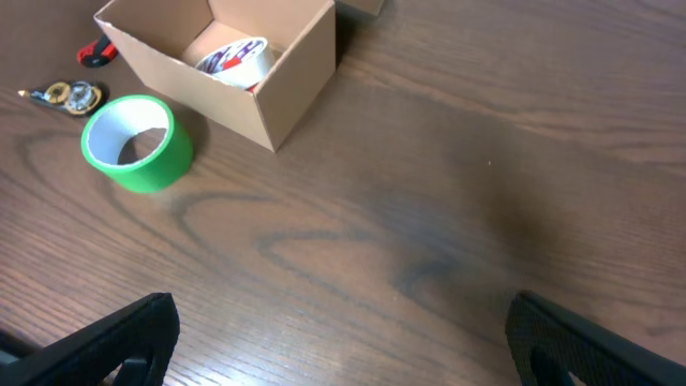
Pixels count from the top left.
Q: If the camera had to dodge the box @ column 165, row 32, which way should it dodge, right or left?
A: right
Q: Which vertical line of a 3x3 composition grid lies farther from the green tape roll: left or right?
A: right
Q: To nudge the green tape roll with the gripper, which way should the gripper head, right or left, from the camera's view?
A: left
